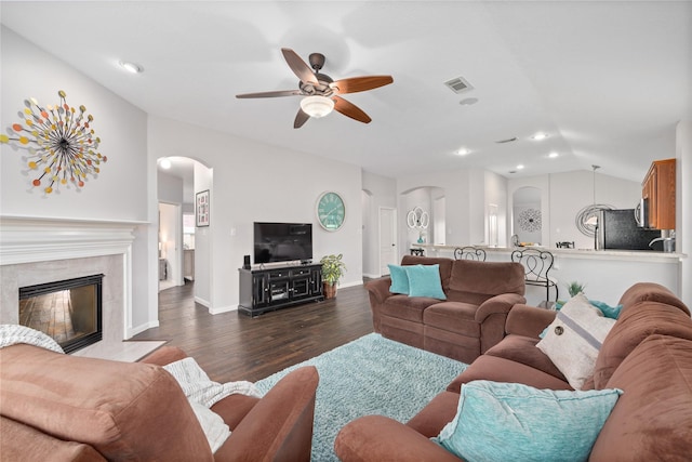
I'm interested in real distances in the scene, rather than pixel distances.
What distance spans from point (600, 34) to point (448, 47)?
101 cm

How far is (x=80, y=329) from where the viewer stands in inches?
116

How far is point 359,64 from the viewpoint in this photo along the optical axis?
260 cm

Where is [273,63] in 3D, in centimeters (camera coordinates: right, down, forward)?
(-66, -152, 257)

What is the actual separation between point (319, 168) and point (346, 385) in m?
4.36

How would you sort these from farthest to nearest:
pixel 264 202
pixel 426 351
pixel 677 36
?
1. pixel 264 202
2. pixel 426 351
3. pixel 677 36

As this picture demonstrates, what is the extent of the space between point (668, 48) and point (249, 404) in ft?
11.3

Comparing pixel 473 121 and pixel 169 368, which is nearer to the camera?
pixel 169 368

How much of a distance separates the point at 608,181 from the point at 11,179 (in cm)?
1054

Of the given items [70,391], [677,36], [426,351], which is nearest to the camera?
[70,391]

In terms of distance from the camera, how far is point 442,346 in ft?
8.95

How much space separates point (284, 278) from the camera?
460 cm

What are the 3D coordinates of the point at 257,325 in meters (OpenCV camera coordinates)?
(-1.18, 1.26, 3.78)

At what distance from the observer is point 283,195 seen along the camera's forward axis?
203 inches

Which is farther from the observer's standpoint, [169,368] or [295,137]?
[295,137]

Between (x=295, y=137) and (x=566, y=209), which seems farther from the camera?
(x=566, y=209)

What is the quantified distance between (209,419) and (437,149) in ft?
17.7

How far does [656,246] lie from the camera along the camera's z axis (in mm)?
4188

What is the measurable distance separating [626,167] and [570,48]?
16.7 ft

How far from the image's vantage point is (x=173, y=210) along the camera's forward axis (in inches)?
270

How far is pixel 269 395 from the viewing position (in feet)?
3.61

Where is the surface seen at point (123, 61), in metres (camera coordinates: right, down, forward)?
(-2.02, -1.54, 2.57)

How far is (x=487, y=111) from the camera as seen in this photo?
3.67 metres
